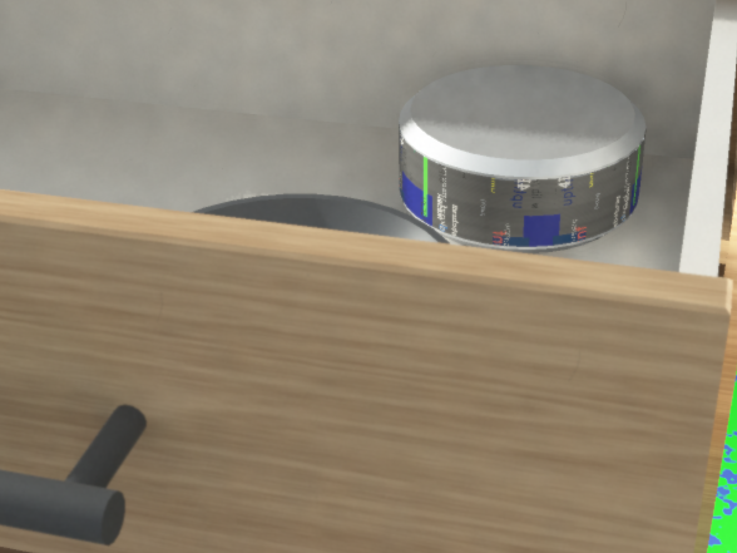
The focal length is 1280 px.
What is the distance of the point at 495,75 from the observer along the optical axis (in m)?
0.467

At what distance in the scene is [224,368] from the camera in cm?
26.8

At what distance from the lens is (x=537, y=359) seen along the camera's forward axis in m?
0.246

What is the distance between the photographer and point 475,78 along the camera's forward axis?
0.466 meters

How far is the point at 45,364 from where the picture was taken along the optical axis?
0.282m

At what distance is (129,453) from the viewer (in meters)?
0.289

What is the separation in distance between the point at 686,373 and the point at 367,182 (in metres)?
0.249

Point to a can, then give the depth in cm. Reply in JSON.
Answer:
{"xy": [520, 158], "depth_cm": 41.1}

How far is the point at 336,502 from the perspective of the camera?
0.280m

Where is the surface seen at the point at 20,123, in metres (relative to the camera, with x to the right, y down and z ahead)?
(-0.142, -0.062, 0.523)

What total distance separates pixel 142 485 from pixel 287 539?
0.117 ft

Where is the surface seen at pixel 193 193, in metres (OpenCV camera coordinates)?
(-0.064, -0.030, 0.470)

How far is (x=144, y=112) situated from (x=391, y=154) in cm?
11.0

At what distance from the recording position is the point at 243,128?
0.515 meters
